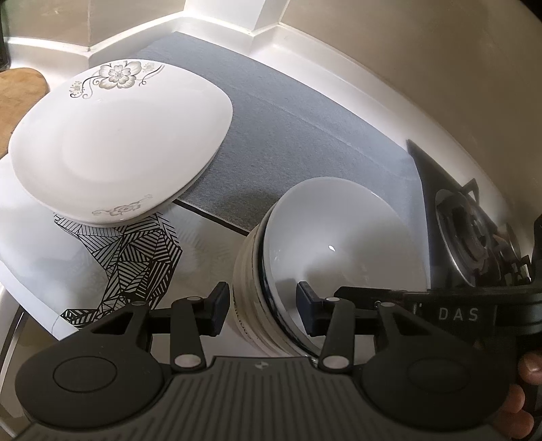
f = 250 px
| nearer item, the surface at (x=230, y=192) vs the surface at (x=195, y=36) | The surface at (x=230, y=192). |
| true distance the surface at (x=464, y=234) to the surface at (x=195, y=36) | 24 inches. |
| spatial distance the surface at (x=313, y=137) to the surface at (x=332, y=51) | 12 inches. |
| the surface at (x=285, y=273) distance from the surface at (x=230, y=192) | 4 inches. |
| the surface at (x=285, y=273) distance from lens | 7 inches. |
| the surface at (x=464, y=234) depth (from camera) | 13 inches. |
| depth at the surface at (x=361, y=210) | 7 inches. |
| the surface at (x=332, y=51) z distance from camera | 17 inches. |
